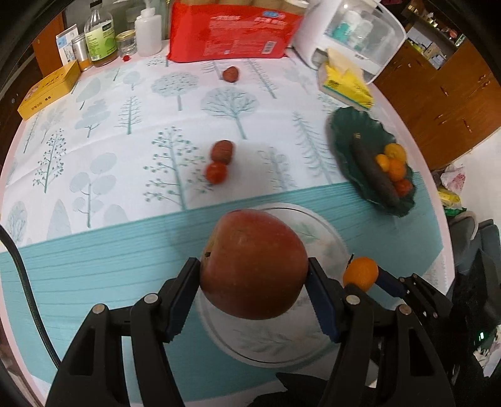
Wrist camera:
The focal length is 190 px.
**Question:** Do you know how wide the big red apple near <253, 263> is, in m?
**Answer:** 0.055

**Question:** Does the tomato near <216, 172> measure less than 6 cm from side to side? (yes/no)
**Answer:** yes

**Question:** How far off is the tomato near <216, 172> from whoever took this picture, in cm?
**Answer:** 20.9

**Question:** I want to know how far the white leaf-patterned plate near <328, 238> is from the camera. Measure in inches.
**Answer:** 9.5

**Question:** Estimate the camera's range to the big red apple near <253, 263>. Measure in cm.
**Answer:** 8.5

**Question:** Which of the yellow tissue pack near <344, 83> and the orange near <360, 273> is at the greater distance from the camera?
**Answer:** yellow tissue pack

